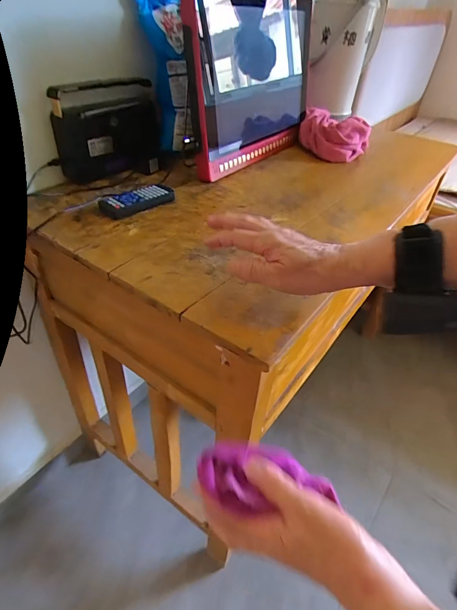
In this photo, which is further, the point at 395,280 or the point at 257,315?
the point at 257,315

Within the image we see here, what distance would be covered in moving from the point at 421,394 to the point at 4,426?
3.959 feet

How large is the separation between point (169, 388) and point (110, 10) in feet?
1.915

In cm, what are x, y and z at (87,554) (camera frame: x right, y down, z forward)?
(-32.3, 57.1, 82.6)

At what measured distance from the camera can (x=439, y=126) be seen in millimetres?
1639

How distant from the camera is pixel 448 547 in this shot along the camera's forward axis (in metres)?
0.835

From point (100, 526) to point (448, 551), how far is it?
2.676ft

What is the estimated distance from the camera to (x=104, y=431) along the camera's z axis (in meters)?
0.885

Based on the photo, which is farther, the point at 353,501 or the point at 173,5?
the point at 353,501

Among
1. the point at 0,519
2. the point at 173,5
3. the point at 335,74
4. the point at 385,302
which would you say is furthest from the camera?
the point at 335,74

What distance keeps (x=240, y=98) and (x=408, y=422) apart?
2031 millimetres

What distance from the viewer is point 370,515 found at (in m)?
0.885

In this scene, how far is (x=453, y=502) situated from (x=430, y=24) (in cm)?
171.6

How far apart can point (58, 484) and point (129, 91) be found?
0.913 metres

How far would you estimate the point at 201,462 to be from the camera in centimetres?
29.7

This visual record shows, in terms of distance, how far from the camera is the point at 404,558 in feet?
2.677

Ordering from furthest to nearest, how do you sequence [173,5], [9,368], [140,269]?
[9,368] > [173,5] > [140,269]

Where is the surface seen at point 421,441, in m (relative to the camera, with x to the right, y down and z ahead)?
(0.572, 0.406, 1.072)

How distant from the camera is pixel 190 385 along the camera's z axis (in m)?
0.477

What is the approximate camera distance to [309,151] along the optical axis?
0.815 metres

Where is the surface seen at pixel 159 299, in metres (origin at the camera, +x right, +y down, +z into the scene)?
(-0.077, -0.007, 0.400)

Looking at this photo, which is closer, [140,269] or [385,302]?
[385,302]

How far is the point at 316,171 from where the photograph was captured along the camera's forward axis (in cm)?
72.4
